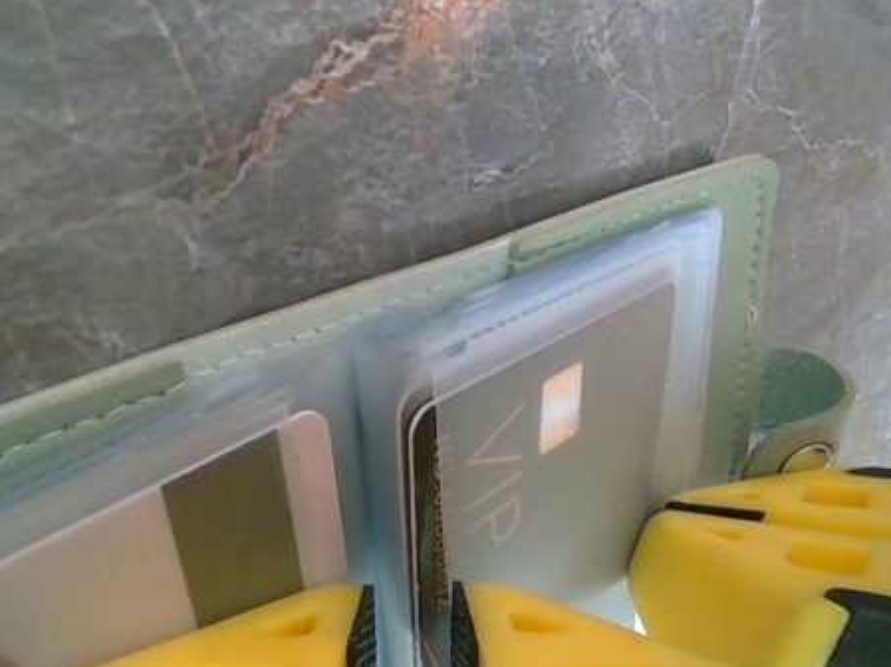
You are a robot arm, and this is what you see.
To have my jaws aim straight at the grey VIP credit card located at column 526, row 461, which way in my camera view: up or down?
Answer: up
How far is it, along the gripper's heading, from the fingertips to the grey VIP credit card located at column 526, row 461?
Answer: 17 mm
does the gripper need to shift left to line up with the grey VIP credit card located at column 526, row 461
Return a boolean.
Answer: false
